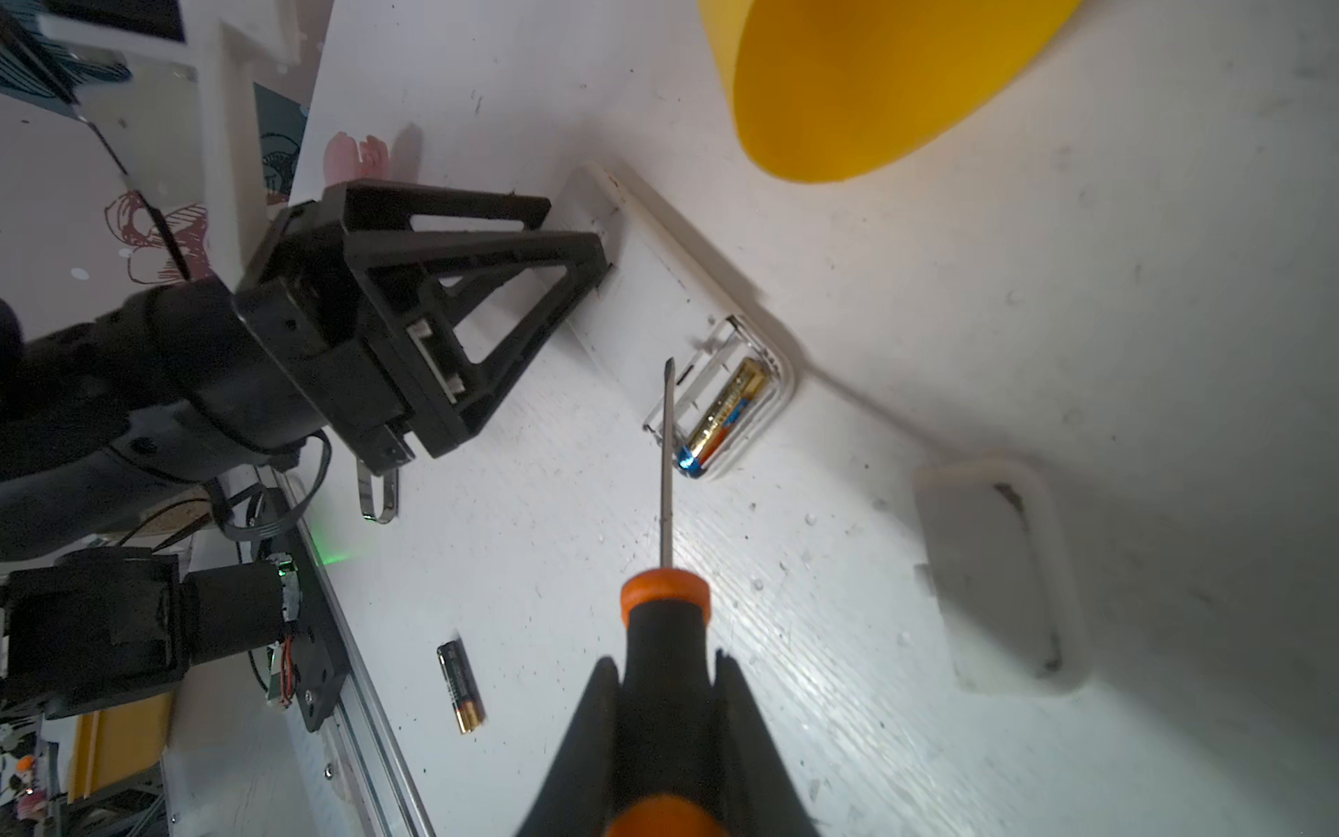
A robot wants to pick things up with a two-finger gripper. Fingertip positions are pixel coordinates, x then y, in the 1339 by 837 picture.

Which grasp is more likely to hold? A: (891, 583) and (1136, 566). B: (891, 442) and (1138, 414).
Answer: A

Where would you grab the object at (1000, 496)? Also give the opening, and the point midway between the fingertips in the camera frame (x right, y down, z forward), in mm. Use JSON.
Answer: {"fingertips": [[878, 583], [1157, 561]], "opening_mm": 59, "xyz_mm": [85, 39, 120]}

